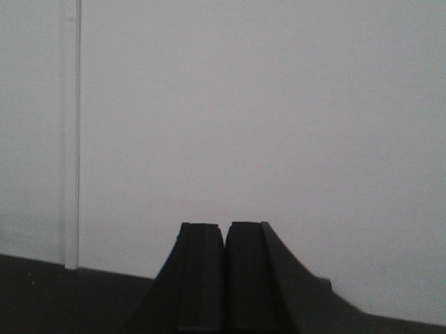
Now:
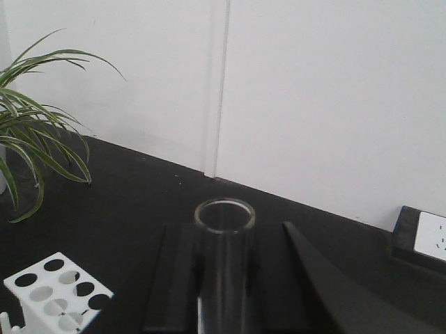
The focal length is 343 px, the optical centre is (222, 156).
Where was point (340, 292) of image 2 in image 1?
on the gripper
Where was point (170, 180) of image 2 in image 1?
[21, 281]
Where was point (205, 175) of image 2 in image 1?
[66, 267]
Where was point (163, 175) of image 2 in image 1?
[13, 277]
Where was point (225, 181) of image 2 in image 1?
[89, 272]
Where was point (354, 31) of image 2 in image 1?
[195, 117]
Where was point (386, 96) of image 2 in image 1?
[230, 171]
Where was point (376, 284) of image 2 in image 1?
out of view
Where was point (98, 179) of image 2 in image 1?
out of view
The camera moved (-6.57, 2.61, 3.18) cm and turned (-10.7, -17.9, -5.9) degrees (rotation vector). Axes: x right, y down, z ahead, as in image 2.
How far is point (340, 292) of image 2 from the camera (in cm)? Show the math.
Match in image 1: it moves with the camera, so can't triangulate
Depth: about 7.5 cm
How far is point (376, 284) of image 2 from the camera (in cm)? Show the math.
Match in image 1: out of view, so can't triangulate
Depth: about 58.7 cm
